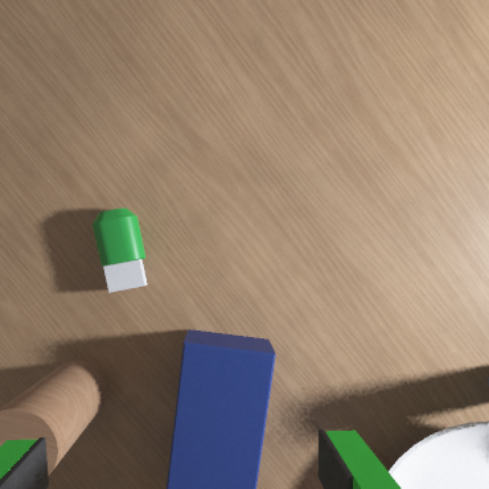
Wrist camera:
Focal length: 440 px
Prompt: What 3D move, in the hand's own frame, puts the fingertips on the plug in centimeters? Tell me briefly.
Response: Travel 4.6 centimeters left, 6.1 centimeters up and 14.2 centimeters forward.

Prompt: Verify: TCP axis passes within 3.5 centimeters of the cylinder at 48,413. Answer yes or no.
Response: no

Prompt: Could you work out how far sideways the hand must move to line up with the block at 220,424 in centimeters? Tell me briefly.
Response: 1.3 centimeters right, more or less.

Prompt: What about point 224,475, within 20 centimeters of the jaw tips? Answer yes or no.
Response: yes

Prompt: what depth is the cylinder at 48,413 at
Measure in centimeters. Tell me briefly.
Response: Roughly 20.8 centimeters from the viewpoint.

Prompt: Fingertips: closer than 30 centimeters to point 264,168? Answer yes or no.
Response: yes

